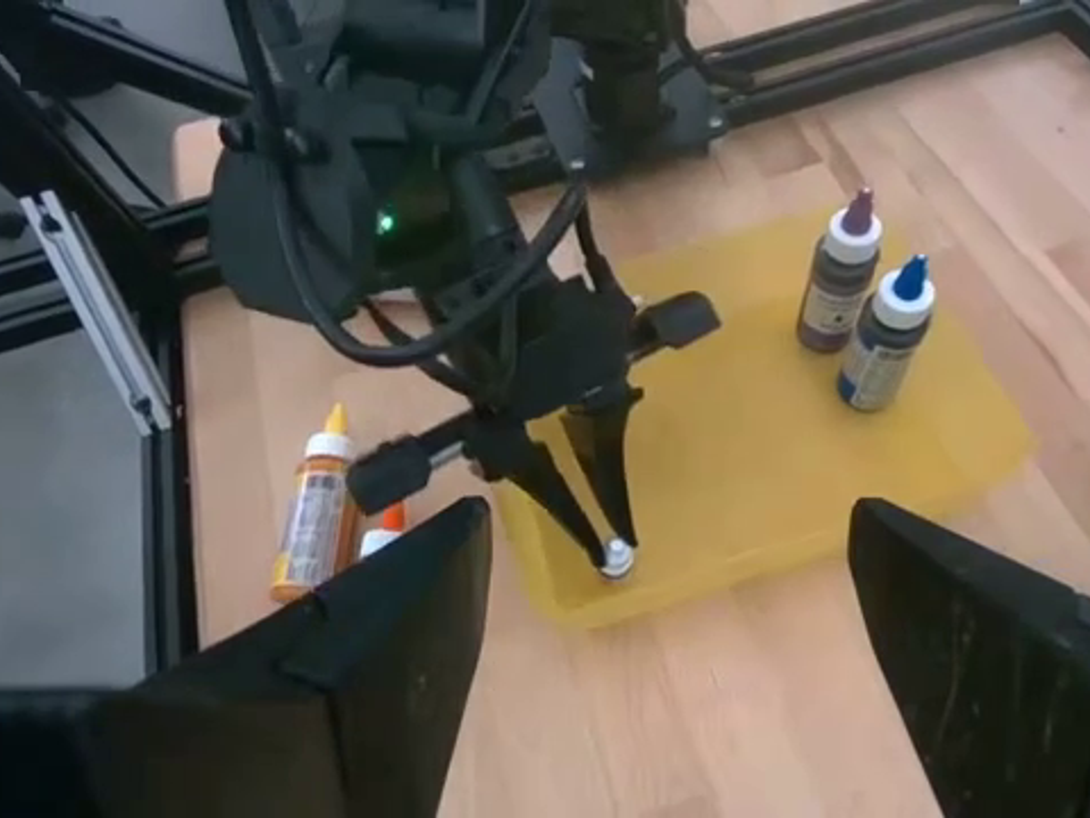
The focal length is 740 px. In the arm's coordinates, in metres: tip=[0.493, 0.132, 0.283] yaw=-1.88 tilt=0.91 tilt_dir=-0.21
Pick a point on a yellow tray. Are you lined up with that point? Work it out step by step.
Yellow tray: at (752, 457)
Spot straight below the gripper: (714, 751)
Gap right in the image ≈ 0.032 m
Gap up in the image ≈ 0.155 m
Image right, in the arm's axes = (cos(yaw), sin(yaw)) = (cos(-1.88), sin(-1.88)) = (-0.304, -0.953)
Image up, in the arm's axes = (-sin(yaw), cos(yaw)) = (0.953, -0.304)
Move = gap right · image right + gap up · image up = 0.032 · (-0.304, -0.953) + 0.155 · (0.953, -0.304) = (0.138, -0.078) m
Goal = tip + move = (0.493, 0.132) + (0.138, -0.078) = (0.631, 0.054) m
Length of the move = √(0.138² + (-0.078)²) = 0.159 m
Lined up (within 0.02 m)? 0.159 ≥ 0.02, so no
